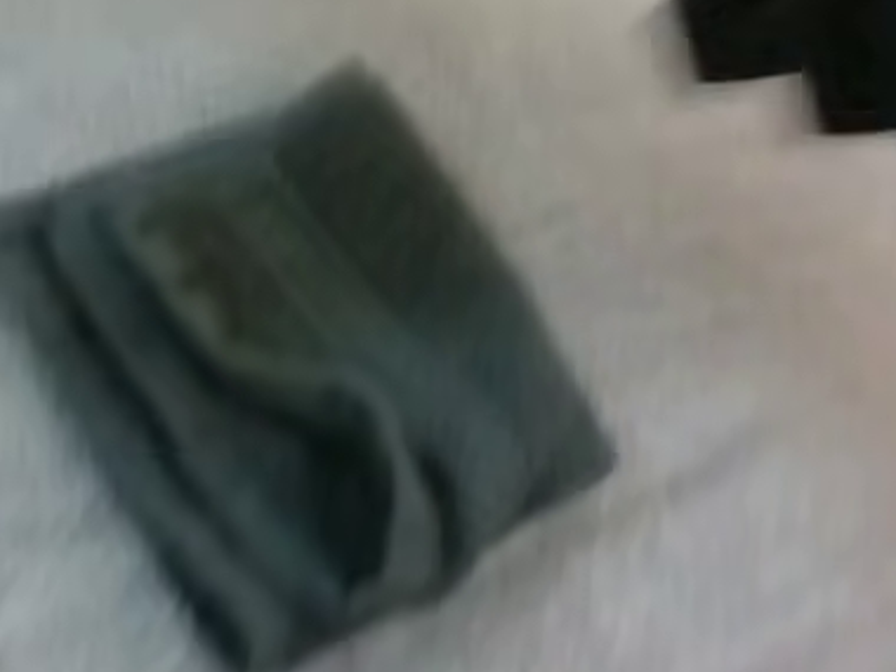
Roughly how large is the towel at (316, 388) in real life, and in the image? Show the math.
Physical size ≈ 14.7 cm
Opposite edges: (168, 147), (442, 593)
Size in the image = √((442 − 168)² + (593 − 147)²) = 523 px
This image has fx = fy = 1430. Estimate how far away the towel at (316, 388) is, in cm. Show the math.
Depth = focal length × physical size ÷ size in the image = 1430 × 14.7 ÷ 523 = 40.2 cm
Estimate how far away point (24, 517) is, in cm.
34.8
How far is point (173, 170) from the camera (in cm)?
40.0
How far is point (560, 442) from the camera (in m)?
0.433
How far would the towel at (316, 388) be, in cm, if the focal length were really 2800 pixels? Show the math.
Depth = focal length × physical size ÷ size in the image = 2800 × 14.7 ÷ 523 = 78.7 cm
